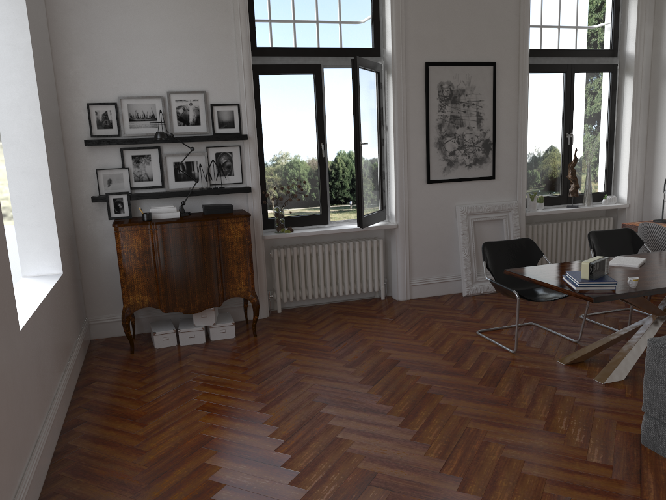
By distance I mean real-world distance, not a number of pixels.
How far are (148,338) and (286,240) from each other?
6.10 feet

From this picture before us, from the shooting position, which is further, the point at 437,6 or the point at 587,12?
the point at 587,12

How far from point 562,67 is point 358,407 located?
5370 millimetres

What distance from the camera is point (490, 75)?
6.59m

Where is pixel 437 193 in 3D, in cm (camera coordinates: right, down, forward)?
(121, -80, 666)

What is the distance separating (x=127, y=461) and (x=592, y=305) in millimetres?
4926

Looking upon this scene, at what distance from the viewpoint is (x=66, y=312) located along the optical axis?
4.63 meters

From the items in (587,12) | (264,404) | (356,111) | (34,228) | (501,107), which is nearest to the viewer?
(264,404)

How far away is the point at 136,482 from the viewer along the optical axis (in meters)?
3.21

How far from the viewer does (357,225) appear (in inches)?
242

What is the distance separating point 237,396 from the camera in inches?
168

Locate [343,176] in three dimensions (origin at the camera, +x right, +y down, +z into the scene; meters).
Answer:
(0.17, -1.46, 9.77)

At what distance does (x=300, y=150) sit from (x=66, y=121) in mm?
2355

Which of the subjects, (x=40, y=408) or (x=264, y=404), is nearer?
(x=40, y=408)

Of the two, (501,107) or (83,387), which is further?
(501,107)

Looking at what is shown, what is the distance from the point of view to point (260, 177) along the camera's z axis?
20.6ft

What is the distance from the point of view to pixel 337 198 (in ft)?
32.2

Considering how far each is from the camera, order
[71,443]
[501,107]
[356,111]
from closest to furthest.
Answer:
[71,443]
[356,111]
[501,107]

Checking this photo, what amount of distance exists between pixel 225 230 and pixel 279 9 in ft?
8.19

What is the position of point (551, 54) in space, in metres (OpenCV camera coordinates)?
(2.69, -2.56, 7.09)

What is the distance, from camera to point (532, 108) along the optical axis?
7162 millimetres

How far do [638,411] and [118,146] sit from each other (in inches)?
194

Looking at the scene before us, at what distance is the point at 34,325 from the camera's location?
3.47 m
